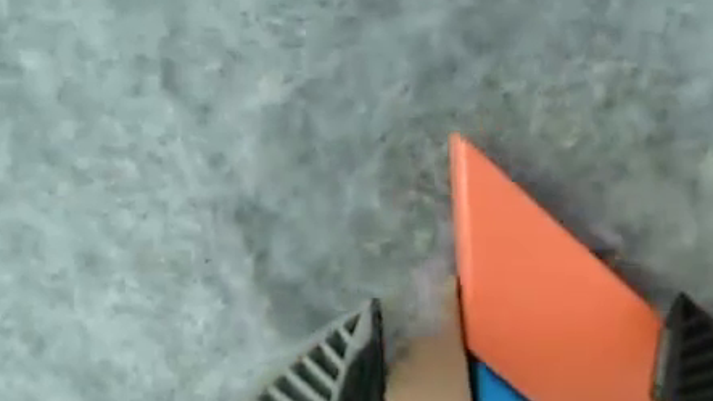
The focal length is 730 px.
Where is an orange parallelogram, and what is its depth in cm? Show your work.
Location: (554, 321)
Edge pixels: (497, 375), (600, 261)
Apparent size = √((600 - 497)² + (375 - 261)²) = 154 px
Actual size ≈ 2.6 cm
Depth = focal length · actual size / apparent size = 730 · 2.6 / 154 = 12.3 cm
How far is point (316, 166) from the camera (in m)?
0.125
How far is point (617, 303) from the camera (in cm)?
12.2
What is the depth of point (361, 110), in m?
0.124
